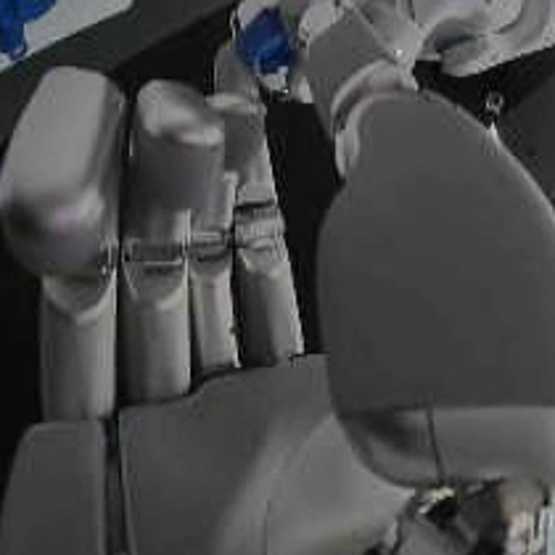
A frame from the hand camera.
At what distance from the camera does the point at [181, 9] appear?
44.6cm
At what distance from the camera does the point at [297, 204] appear?
99.7cm
At what distance from the camera does the point at [154, 30] appear?
42.9cm
At what distance from the camera does the point at [120, 19] appear?
32.3cm
